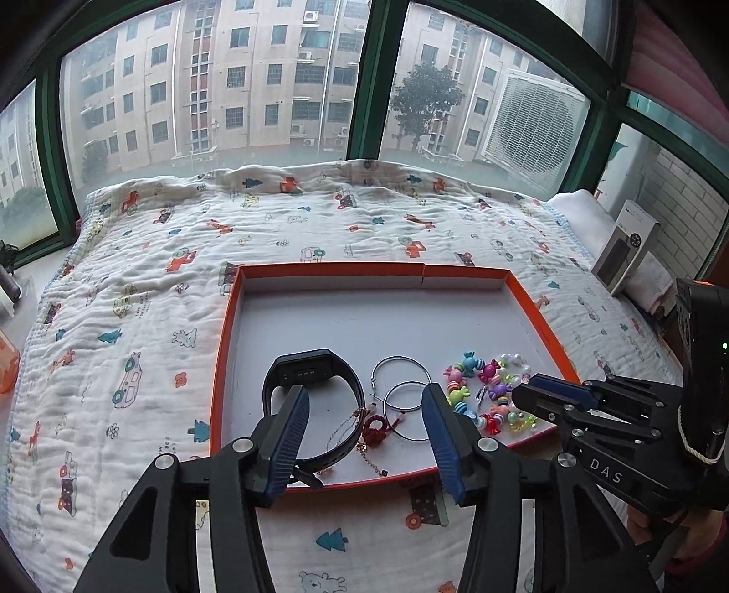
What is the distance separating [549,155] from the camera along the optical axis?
1.709 feet

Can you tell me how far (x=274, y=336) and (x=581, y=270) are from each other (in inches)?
21.04

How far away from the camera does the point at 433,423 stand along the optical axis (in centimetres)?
9.8

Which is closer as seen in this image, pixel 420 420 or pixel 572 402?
pixel 572 402

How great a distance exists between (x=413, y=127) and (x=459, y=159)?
0.13 m

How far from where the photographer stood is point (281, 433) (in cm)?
8.3

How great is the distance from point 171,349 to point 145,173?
0.38 meters

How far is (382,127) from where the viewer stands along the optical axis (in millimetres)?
389

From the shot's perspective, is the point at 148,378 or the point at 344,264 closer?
the point at 148,378

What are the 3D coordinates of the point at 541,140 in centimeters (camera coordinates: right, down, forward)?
(43.5, -43.7, 48.5)

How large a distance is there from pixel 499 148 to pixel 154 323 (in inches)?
27.19

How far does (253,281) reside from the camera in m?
0.25

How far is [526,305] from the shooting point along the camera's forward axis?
279 mm

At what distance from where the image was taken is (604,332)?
30.4 cm

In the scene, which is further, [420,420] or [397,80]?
[397,80]

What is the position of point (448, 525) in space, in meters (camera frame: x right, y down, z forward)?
(0.055, 0.138, 0.142)

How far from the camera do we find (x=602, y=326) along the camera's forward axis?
1.025 feet
